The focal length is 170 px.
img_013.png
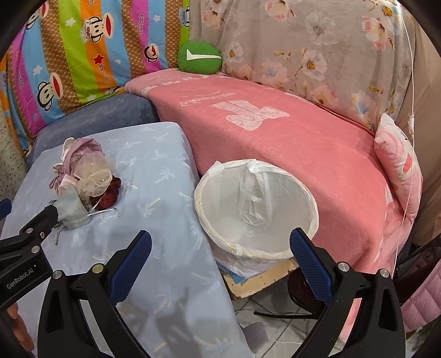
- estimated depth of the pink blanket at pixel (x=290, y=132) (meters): 0.495
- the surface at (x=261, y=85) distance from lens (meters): 0.919
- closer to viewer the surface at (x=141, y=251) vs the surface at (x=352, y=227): surface at (x=141, y=251)
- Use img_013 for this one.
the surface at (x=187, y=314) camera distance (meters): 0.183
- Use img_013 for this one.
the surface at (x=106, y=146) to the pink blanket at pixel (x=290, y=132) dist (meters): 0.582
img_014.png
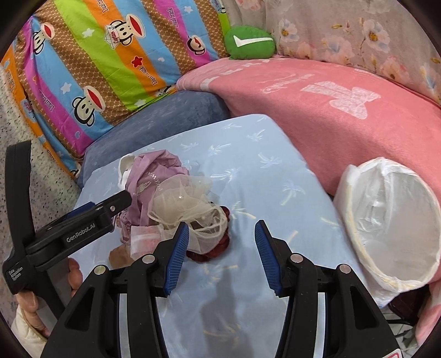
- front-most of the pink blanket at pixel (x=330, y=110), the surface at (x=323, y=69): pink blanket at pixel (x=330, y=110)
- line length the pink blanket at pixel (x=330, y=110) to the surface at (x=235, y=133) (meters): 0.246
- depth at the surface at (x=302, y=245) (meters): 0.194
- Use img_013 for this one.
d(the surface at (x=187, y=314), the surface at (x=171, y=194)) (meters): 0.227
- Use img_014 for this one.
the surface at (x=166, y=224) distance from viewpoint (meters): 0.194
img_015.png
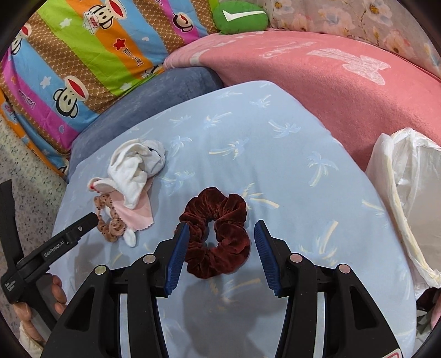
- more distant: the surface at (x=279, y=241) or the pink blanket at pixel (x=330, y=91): pink blanket at pixel (x=330, y=91)
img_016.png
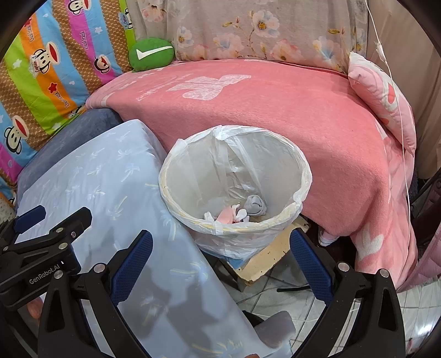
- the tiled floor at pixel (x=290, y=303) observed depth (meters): 0.691
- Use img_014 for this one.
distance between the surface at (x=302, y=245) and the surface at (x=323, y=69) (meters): 0.796
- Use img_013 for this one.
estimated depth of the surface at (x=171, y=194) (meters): 0.334
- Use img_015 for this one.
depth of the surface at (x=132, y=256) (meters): 0.178
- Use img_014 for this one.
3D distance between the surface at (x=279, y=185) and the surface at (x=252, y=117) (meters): 0.254
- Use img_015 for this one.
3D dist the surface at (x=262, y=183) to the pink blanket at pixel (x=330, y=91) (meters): 0.272
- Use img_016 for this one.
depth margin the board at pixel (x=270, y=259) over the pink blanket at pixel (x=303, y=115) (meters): 0.084
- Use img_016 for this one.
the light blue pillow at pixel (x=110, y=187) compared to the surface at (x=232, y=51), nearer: light blue pillow at pixel (x=110, y=187)
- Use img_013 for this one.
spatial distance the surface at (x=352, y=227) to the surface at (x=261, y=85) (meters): 0.952
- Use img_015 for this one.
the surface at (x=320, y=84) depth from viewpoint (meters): 0.268
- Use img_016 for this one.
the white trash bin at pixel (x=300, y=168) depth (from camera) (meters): 0.270
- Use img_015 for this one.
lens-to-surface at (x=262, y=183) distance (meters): 0.187
